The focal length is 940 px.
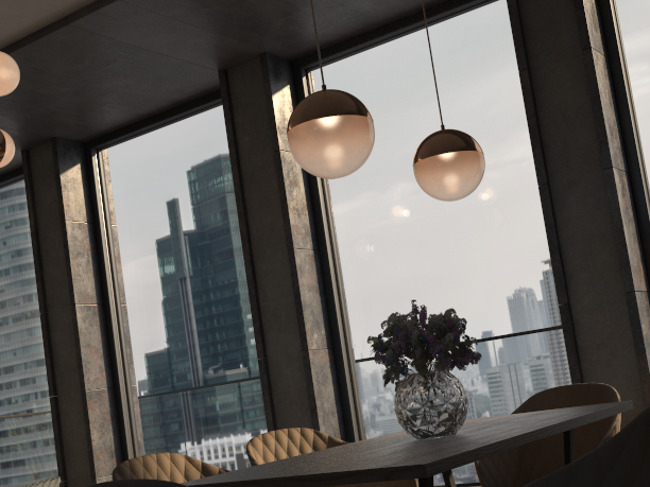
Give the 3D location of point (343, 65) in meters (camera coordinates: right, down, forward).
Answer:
(0.11, -1.07, 5.72)

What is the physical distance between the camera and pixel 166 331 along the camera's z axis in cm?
645

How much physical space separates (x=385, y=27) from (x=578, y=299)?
202 cm

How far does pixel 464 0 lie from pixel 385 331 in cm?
298

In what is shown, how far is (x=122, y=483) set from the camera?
1793 mm

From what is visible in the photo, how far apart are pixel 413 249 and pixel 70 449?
2.93m

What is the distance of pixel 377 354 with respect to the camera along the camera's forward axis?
2.71 meters

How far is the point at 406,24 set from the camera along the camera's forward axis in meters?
5.44

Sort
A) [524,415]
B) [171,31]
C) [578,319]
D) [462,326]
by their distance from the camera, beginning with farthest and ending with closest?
1. [171,31]
2. [578,319]
3. [524,415]
4. [462,326]

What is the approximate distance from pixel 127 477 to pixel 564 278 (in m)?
2.58

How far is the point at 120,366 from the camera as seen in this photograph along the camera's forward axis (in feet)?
21.9

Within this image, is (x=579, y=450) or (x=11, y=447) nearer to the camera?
(x=579, y=450)

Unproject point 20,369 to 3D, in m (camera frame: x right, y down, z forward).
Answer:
(-2.36, 0.98, 7.31)

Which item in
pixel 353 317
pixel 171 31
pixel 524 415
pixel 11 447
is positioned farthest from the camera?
pixel 11 447

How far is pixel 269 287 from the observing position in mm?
5625

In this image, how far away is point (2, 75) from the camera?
159 inches

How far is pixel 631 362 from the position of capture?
438 centimetres

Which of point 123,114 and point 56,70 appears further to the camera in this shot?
point 123,114

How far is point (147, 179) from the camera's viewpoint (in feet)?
21.7

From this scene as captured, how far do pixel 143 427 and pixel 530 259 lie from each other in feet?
10.1

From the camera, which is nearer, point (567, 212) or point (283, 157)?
point (567, 212)

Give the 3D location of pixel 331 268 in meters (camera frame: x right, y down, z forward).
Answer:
(0.04, 0.16, 5.67)

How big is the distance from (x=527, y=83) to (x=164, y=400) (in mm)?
3312
